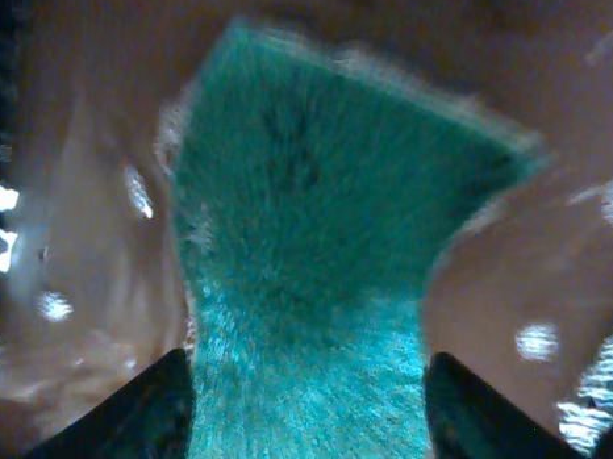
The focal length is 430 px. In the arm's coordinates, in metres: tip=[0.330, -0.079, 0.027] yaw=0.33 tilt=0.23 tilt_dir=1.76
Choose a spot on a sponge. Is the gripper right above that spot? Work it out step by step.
Sponge: at (307, 236)
Going straight down, the gripper lands at: (304, 348)
Error right in the image ≈ 0.000 m
Error up in the image ≈ 0.028 m
Image right, in the arm's axes = (cos(yaw), sin(yaw)) = (cos(0.33), sin(0.33)) = (0.946, 0.324)
Image up, in the arm's axes = (-sin(yaw), cos(yaw)) = (-0.324, 0.946)
Move = error right × image right + error up × image up = 0.000 × (0.946, 0.324) + 0.028 × (-0.324, 0.946) = (-0.009, 0.026) m
Target = tip + move = (0.330, -0.079) + (-0.009, 0.026) = (0.321, -0.053) m
Length of the move = √((-0.009)² + 0.026²) = 0.028 m
Lined up (within 0.02 m)? 0.028 ≥ 0.02, so no
